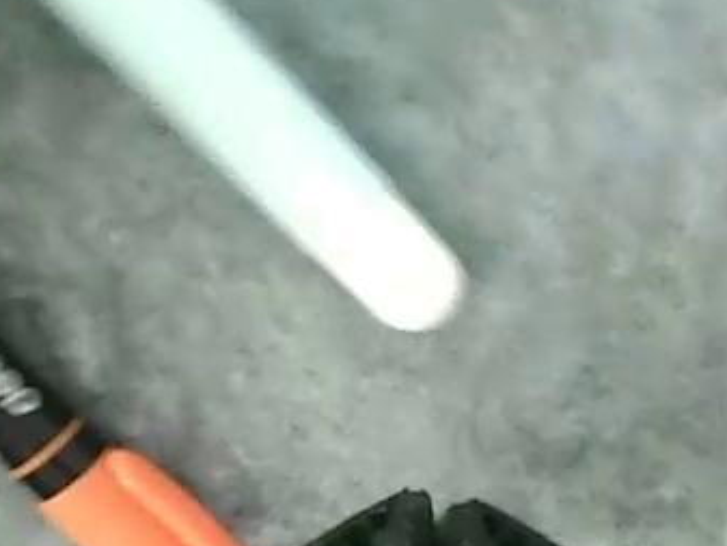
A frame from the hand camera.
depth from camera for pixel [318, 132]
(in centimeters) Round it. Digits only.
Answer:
11
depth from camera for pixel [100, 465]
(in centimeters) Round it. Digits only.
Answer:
13
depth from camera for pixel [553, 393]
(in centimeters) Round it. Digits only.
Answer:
12
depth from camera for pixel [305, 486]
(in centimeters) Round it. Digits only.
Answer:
14
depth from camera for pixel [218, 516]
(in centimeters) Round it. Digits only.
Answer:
14
